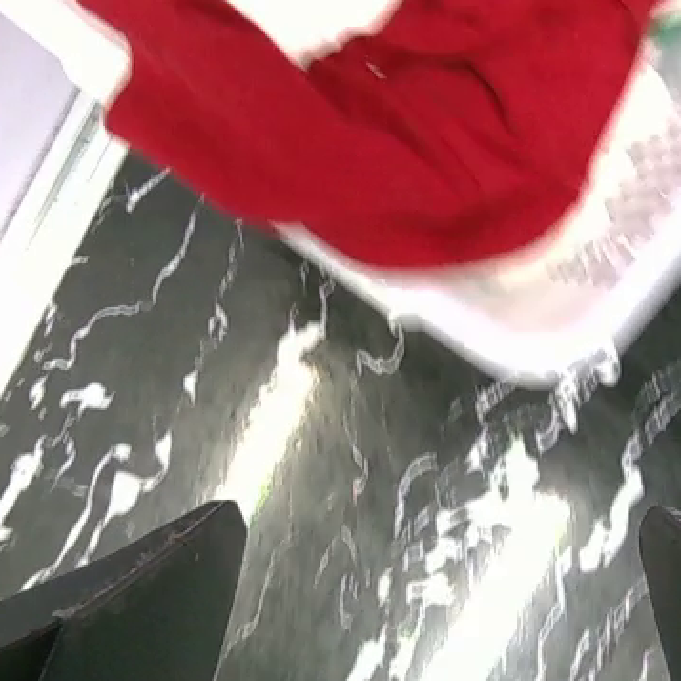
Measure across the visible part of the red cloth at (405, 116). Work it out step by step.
Actual span ≈ 17.5 cm
Edges: (107, 116), (609, 116)
Span in pixels = 609 - 107 = 502 px
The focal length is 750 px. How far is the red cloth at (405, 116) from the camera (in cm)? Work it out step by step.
Depth = focal length × actual span / span in pixels = 750 × 17.5 / 502 = 26.1 cm
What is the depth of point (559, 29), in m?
0.268
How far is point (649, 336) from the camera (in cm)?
36.1
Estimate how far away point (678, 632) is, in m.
0.131
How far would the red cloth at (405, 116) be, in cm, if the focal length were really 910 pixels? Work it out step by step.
Depth = focal length × actual span / span in pixels = 910 × 17.5 / 502 = 31.7 cm
